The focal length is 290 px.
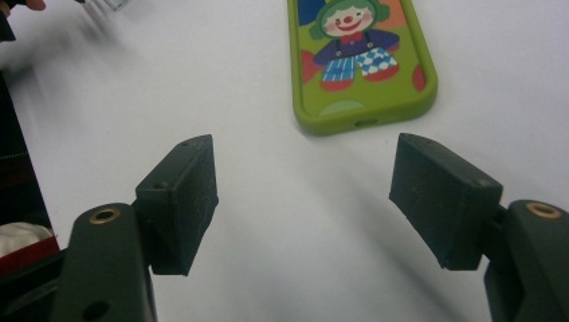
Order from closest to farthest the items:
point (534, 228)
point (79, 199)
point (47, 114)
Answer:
point (534, 228)
point (79, 199)
point (47, 114)

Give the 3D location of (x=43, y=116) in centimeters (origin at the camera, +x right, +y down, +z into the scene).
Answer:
(-22.8, -4.2, 27.4)

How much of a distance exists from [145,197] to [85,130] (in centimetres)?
22.1

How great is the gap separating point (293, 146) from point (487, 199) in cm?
10.8

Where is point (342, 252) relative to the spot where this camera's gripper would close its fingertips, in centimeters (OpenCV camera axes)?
(1.8, 3.6, 2.2)

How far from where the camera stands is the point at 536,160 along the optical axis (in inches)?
4.89

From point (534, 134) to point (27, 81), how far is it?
437 mm

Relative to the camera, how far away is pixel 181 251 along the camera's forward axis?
2.93 inches

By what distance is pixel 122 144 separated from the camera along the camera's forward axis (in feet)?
0.717

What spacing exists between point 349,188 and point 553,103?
99 mm

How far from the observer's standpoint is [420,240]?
125mm

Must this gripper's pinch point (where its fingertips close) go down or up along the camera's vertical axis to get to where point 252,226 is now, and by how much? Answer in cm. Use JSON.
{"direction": "down", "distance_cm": 2.8}

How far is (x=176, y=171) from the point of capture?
7.7cm

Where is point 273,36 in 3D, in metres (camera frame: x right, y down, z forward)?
(-0.008, -0.090, 0.211)

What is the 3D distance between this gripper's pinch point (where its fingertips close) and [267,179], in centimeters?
5.5

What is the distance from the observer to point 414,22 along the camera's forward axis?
16.4cm

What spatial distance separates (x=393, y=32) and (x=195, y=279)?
175mm

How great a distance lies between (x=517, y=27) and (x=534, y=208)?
0.439ft

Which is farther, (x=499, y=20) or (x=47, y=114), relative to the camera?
(x=47, y=114)

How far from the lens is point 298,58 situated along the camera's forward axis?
0.180 m

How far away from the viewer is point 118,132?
0.226 meters

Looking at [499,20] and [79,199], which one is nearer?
[499,20]

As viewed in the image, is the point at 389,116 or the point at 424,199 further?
the point at 389,116

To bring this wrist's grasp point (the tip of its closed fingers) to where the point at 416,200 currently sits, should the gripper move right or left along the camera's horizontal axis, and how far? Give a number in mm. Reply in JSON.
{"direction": "right", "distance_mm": 32}

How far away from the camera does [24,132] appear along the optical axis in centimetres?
27.3

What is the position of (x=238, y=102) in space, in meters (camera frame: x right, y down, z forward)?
(-0.031, -0.039, 0.196)

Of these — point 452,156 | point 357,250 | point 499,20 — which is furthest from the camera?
point 499,20
